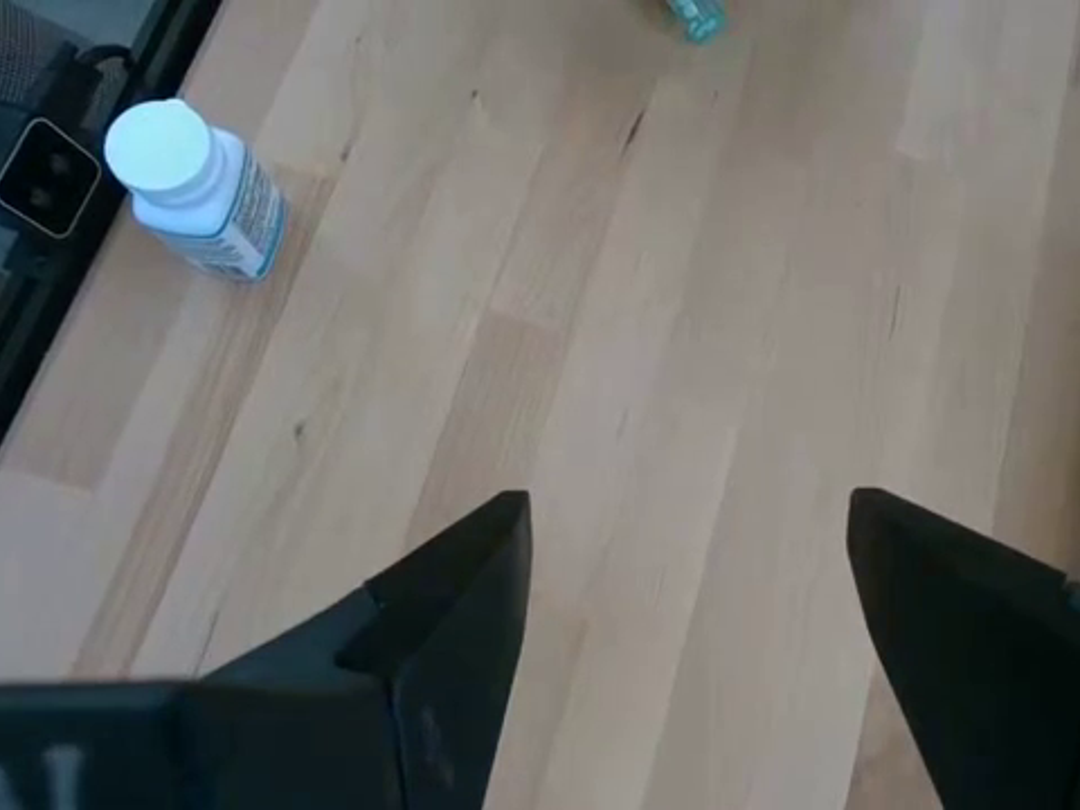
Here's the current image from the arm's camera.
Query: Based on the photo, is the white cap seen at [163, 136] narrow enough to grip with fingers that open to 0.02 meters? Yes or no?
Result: No
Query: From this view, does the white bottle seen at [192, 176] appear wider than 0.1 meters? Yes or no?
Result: No
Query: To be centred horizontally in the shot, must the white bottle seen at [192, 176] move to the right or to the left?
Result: Right
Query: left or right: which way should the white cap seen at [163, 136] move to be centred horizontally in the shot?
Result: Right
